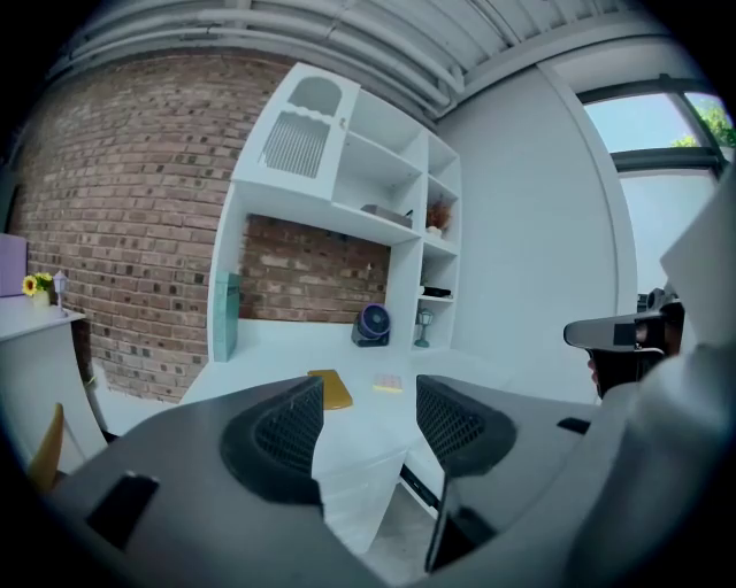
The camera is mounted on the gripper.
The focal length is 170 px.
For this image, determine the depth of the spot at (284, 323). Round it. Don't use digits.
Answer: Twenty-seven inches
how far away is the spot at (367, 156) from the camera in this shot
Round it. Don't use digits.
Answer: Twenty-five inches
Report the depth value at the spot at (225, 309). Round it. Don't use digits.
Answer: Fifteen inches
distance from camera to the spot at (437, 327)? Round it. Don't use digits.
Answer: Thirty-five inches
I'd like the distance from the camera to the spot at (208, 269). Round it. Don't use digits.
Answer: Twenty-two inches
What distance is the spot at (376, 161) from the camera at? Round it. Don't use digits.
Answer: Twenty-six inches
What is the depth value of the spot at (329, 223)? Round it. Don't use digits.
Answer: Twenty-six inches
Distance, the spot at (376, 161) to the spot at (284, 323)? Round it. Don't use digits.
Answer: Thirty-two inches
